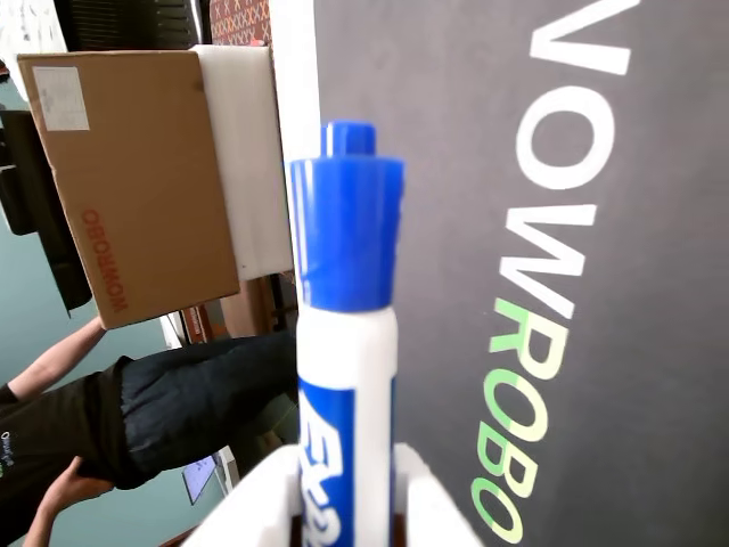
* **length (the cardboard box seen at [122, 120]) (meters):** 0.358
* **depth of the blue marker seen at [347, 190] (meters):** 0.065
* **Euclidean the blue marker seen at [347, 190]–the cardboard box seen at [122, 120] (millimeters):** 559
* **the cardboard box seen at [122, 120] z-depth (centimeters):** 49.9
